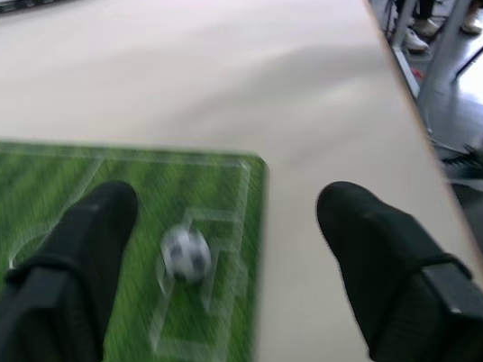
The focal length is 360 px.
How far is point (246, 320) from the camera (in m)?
0.152
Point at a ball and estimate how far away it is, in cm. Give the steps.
Pixel: (186, 255)
Edges: (163, 259), (208, 248)
Size in the image = √((208 - 163)² + (259 - 248)²) = 46 px
Real size ≈ 2.3 cm
Depth = focal length × real size / size in the image = 360 × 2.3 / 46 = 18.0 cm
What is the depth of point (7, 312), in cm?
6.4
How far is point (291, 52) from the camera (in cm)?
36.5
